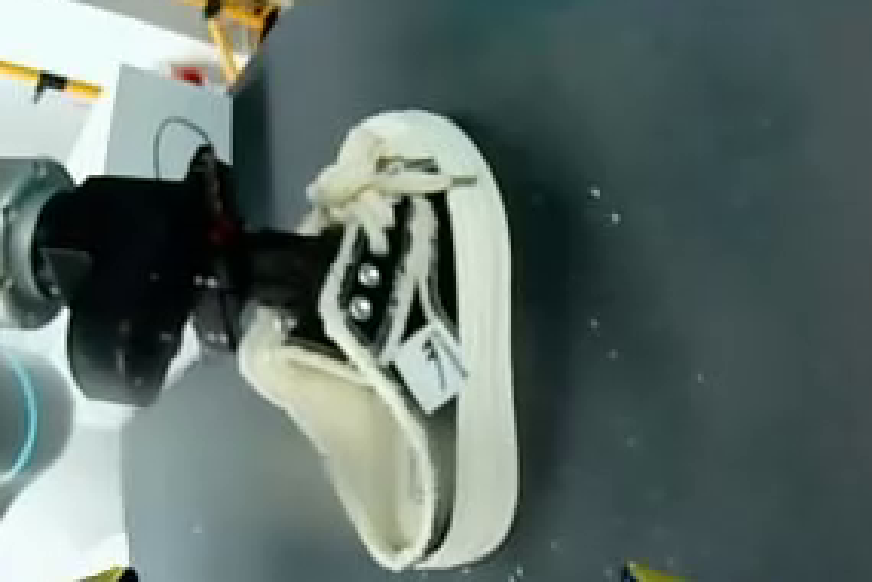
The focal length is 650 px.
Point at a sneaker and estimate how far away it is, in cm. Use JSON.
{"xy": [396, 378], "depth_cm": 29.6}
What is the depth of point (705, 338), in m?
0.244
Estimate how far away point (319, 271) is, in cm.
31.0
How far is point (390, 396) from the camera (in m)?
0.290
